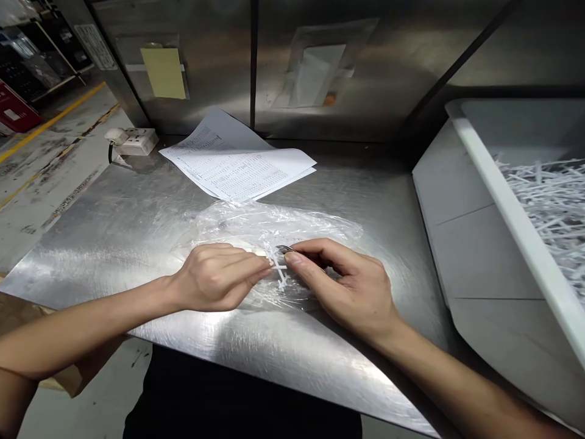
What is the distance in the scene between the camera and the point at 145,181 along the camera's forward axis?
0.325m

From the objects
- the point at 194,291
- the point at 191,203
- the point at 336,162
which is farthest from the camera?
the point at 336,162

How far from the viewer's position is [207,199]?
33.2 cm

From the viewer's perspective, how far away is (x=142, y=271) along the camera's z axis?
9.30 inches

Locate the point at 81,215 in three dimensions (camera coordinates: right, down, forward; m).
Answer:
(-0.403, -0.009, 0.252)

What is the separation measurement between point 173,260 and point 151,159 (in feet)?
1.094

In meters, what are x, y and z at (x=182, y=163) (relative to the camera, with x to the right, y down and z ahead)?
(-0.229, -0.164, 0.358)

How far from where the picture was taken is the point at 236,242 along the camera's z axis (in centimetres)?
29.6

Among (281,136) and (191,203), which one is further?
(281,136)

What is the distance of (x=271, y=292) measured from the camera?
273mm

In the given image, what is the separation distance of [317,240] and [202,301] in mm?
151

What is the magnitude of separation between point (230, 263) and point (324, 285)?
92 mm

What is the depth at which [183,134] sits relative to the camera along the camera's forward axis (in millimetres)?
413

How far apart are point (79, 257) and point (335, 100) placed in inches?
22.45

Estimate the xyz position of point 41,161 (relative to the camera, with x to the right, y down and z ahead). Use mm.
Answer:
(-2306, -752, 1042)

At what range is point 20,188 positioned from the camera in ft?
2.894

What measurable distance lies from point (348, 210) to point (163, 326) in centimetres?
36.5

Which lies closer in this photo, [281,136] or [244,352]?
[244,352]

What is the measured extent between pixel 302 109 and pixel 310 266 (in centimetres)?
37.9

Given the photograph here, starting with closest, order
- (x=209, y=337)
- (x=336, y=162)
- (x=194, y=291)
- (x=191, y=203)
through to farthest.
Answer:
(x=194, y=291)
(x=209, y=337)
(x=191, y=203)
(x=336, y=162)

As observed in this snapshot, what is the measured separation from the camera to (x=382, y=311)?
0.216 meters

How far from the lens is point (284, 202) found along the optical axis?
363 millimetres
